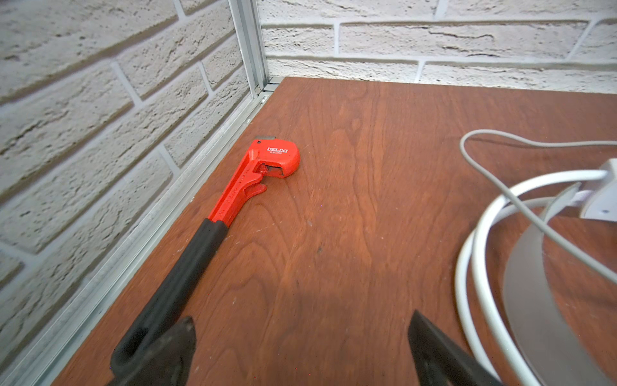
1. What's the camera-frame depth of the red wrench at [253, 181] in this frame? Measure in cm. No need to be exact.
21 centimetres
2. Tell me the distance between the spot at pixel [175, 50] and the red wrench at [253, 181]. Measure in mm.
206 millimetres
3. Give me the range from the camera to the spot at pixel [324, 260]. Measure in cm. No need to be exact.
18 centimetres
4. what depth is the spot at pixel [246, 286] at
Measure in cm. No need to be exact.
17 centimetres
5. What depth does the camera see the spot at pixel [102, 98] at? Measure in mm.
210 millimetres
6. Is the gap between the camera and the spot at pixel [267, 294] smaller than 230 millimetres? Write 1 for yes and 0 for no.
1
